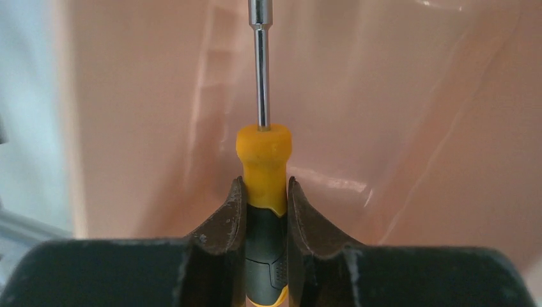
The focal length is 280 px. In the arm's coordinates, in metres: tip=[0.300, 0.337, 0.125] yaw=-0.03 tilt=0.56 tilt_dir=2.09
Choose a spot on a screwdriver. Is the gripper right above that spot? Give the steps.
Screwdriver: pixel (264, 139)
Going straight down, the gripper lands at: (310, 123)
Error right in the image ≈ 0.005 m (measured in the arm's xy plane; from this camera angle, the point appears left of the landing spot)
Error up in the image ≈ 0.035 m (measured in the arm's xy plane; from this camera angle, the point appears below the landing spot)
Image right, in the arm's axes = (cos(yaw), sin(yaw)) = (cos(-0.03), sin(-0.03)) = (1.000, -0.030)
Image up, in the arm's axes = (-sin(yaw), cos(yaw)) = (0.030, 1.000)
Move = error right · image right + error up · image up = 0.005 · (1.000, -0.030) + 0.035 · (0.030, 1.000) = (0.006, 0.035) m
Target = tip + move = (0.300, 0.337) + (0.006, 0.035) = (0.306, 0.372) m
Distance to move = √(0.006² + 0.035²) = 0.036 m
Lined up (within 0.02 m)? 0.036 ≥ 0.02, so no
